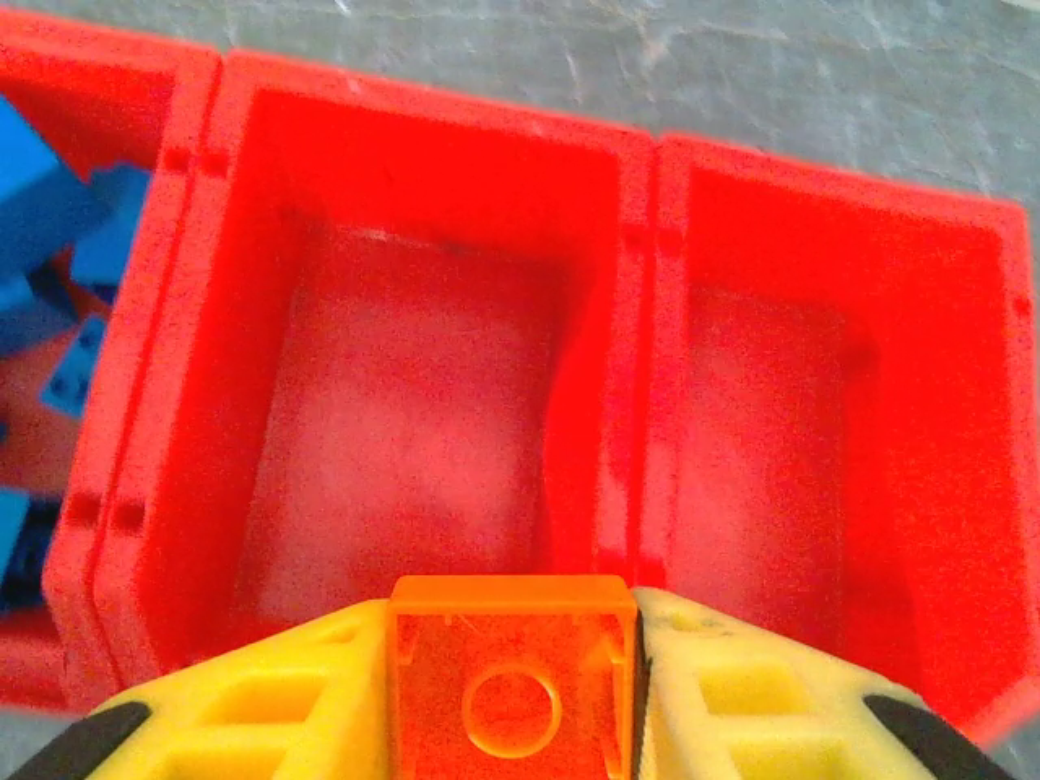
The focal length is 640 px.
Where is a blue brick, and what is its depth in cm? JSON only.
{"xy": [67, 390], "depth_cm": 19.8}
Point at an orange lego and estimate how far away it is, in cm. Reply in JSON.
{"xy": [507, 667], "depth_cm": 7.9}
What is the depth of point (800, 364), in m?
0.259
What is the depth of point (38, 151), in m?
0.169
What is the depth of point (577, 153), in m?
0.182
